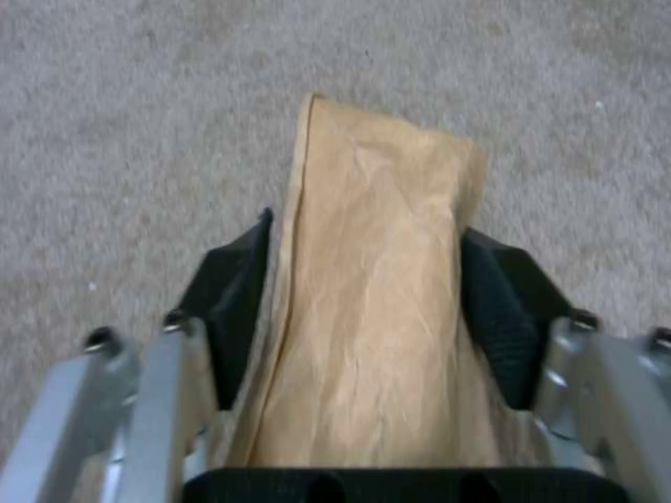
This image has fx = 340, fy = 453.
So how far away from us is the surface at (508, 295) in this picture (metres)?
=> around 0.093 m
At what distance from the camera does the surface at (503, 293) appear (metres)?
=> around 0.095 m
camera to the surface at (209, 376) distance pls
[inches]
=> around 3.3 in
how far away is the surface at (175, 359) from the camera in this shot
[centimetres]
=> around 7.1 cm
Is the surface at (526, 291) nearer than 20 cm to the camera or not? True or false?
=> true
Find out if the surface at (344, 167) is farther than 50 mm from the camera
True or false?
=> true
